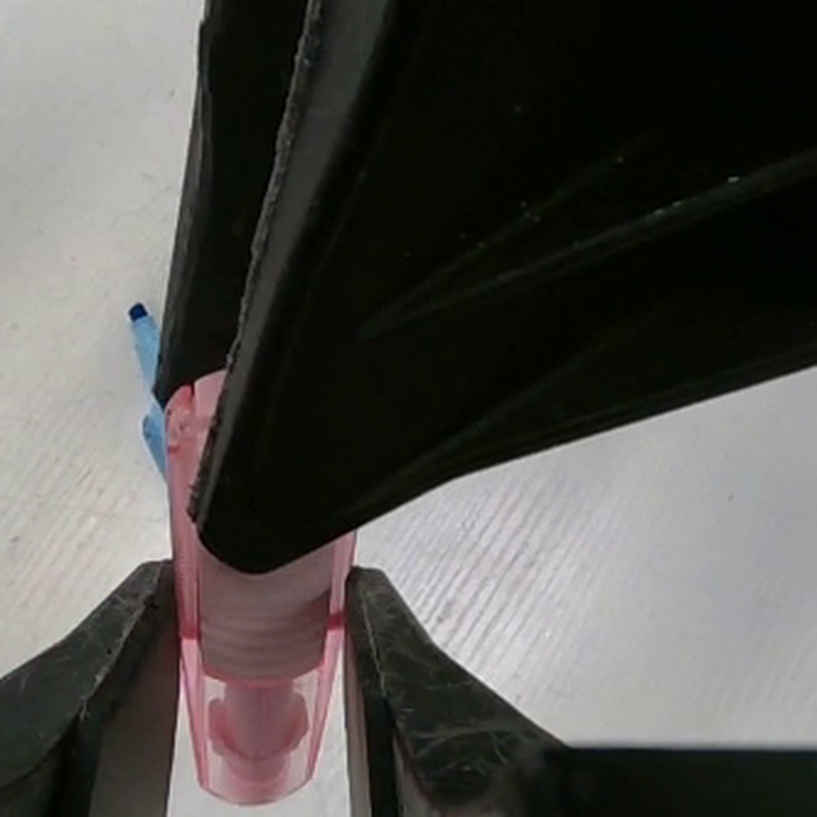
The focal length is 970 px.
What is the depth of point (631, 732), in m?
0.303
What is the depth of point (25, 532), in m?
0.286
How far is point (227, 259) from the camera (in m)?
0.123
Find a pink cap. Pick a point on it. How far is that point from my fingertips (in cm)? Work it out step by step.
Where the fingertips would meet: at (264, 590), depth ≈ 14.9 cm
Pink cap: at (259, 633), depth ≈ 14.0 cm
Ahead = object depth − fingertip depth = 14.0 − 14.9 = -0.9 cm
Right of the fingertips ≈ 0.0 cm
Down from the fingertips ≈ 0.5 cm
Distance = √(ahead² + right² + down²) = √((-0.9)² + 0.0² + 0.5²) = 1.0 cm
